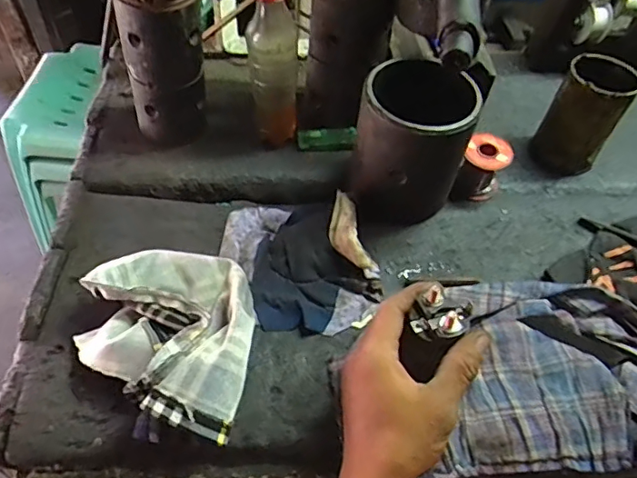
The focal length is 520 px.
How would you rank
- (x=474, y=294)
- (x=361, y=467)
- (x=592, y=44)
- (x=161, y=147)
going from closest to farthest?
(x=361, y=467)
(x=474, y=294)
(x=161, y=147)
(x=592, y=44)

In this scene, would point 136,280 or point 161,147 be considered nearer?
point 136,280

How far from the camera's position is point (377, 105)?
0.47 meters

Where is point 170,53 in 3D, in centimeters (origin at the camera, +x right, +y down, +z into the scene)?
(-14.7, -18.5, 51.9)

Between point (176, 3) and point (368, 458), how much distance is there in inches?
16.54

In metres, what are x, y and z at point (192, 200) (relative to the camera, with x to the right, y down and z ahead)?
(-0.144, -0.044, 0.596)

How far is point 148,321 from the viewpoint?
1.387 feet

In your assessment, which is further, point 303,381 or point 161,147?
point 161,147

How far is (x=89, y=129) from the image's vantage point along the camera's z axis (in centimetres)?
62.2

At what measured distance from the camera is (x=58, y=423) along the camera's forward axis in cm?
40.3

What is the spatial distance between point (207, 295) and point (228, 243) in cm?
8.8

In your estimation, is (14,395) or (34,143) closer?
(14,395)

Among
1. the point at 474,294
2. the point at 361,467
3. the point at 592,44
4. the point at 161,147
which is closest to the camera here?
the point at 361,467

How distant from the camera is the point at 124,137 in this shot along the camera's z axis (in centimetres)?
60.8

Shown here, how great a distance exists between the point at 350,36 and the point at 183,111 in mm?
201

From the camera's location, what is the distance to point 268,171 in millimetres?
611

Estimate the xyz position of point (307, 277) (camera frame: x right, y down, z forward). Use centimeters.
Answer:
(-1.1, 3.8, 51.1)

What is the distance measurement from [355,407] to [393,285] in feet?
0.61

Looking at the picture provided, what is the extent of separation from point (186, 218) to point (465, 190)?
0.31m

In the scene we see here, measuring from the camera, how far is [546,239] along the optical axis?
570 millimetres

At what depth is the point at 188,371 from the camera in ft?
1.23

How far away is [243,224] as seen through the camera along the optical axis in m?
0.55
